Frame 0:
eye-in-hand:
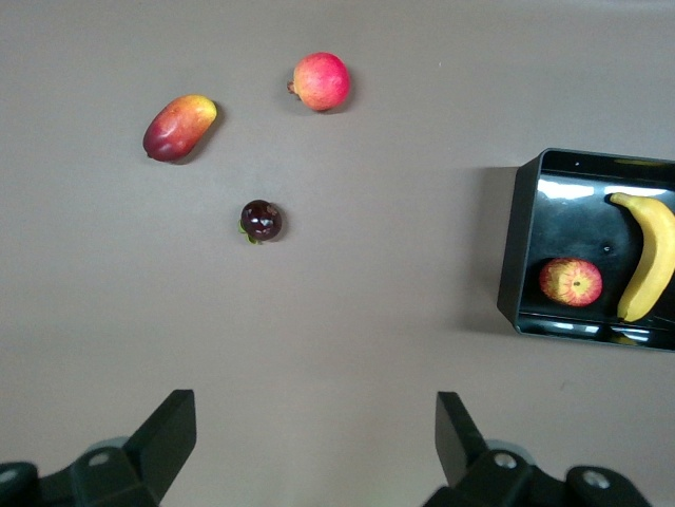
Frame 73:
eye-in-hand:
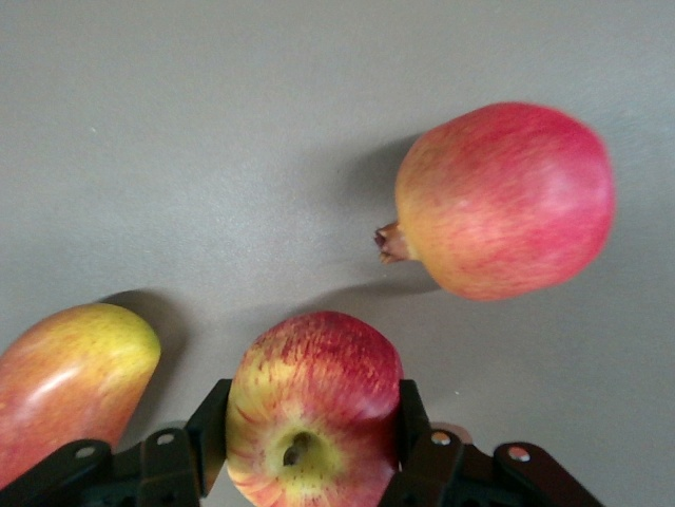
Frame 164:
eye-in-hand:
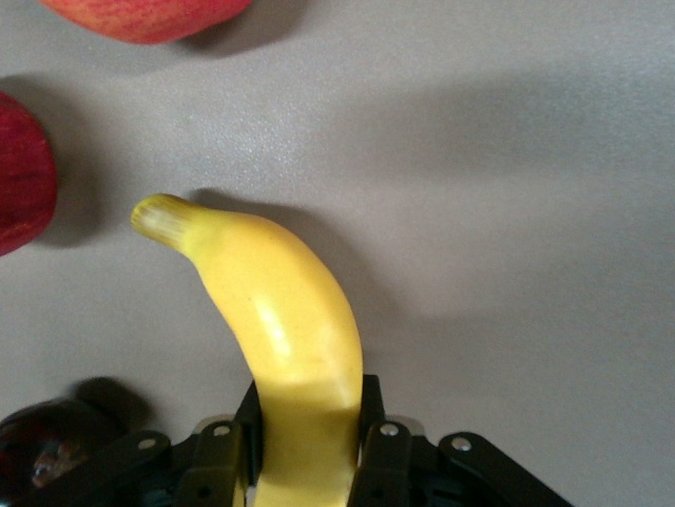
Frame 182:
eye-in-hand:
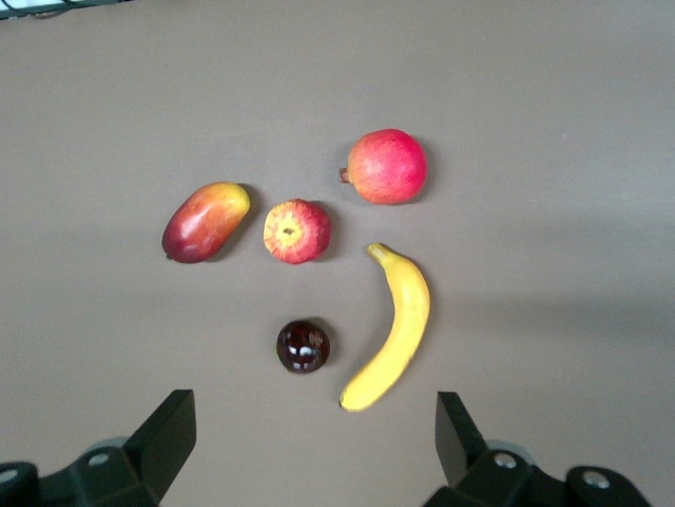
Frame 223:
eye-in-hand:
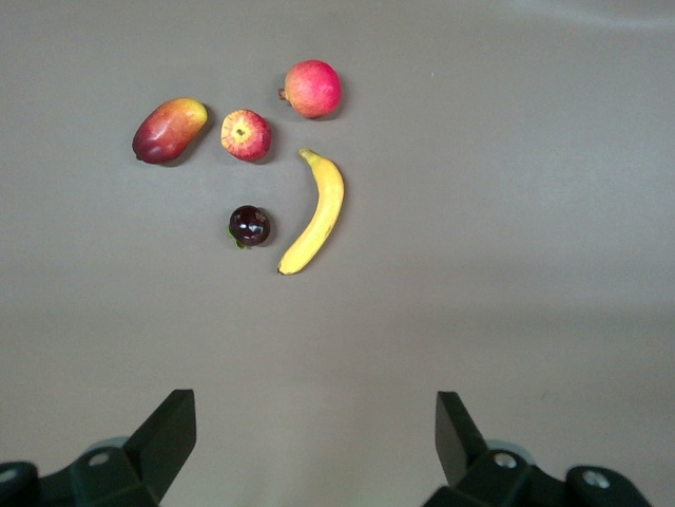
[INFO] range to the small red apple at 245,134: 55.7 cm
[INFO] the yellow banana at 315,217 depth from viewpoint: 60.0 cm
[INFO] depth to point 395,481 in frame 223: 67.7 cm
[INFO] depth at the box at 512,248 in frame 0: 58.3 cm
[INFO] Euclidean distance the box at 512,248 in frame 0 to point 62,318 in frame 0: 71.9 cm
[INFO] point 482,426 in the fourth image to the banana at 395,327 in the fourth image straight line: 15.2 cm
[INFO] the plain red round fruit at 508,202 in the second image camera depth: 12.7 cm
